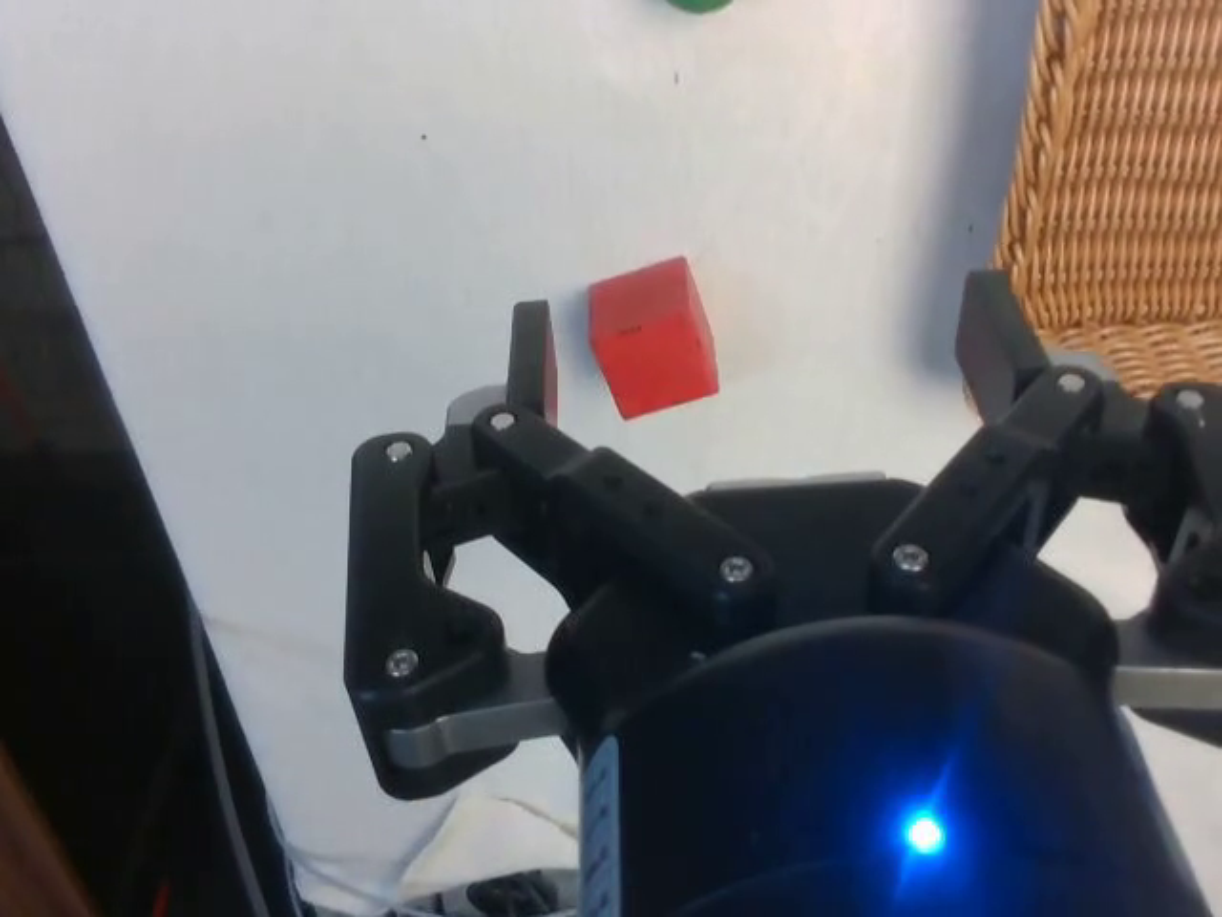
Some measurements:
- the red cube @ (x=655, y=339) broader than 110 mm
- no
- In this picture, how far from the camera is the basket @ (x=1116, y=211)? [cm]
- about 52.0 cm
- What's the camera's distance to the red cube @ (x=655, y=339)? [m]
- about 0.521 m
